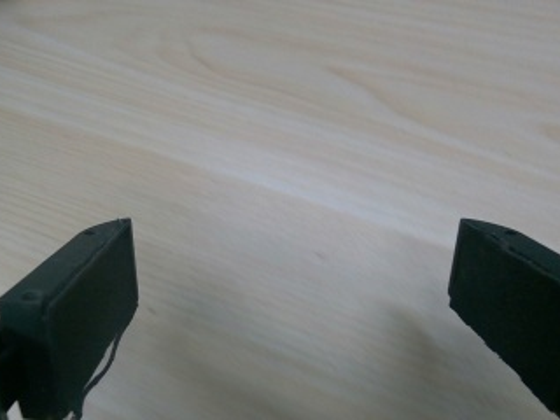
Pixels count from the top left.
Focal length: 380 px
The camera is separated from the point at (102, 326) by 73 mm.
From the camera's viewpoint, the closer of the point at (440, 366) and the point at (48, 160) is the point at (440, 366).
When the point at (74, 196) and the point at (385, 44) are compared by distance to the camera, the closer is the point at (74, 196).
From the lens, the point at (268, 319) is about 112 mm away.
